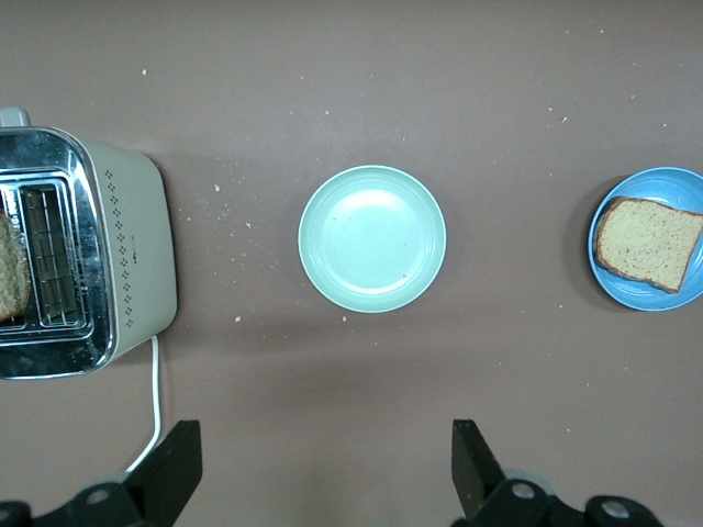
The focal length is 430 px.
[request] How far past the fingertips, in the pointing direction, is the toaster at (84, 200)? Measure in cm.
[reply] 25.0 cm
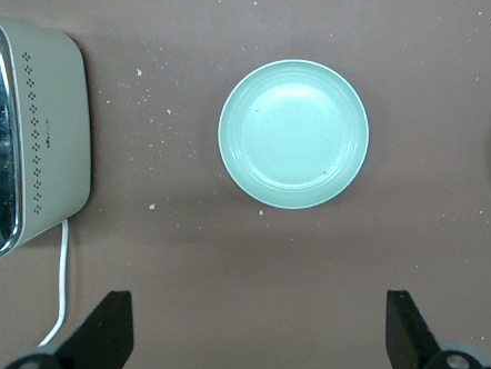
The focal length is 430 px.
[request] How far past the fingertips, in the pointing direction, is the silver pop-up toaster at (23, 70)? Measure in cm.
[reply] 26.9 cm
